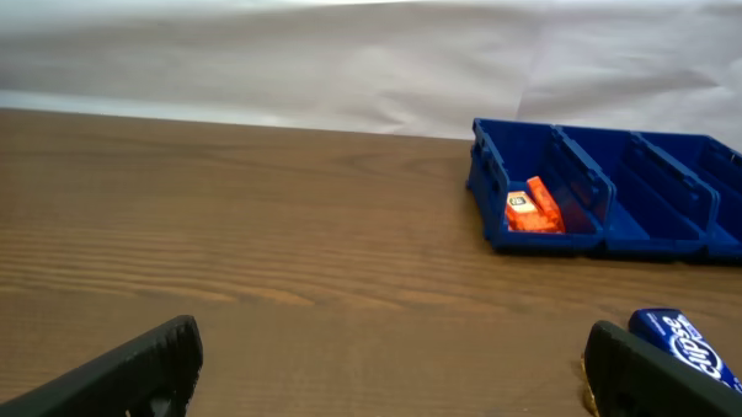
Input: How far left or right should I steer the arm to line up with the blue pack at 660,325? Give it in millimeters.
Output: right by 197 mm
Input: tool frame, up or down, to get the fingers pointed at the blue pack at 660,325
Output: down
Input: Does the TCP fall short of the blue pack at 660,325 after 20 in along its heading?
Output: no
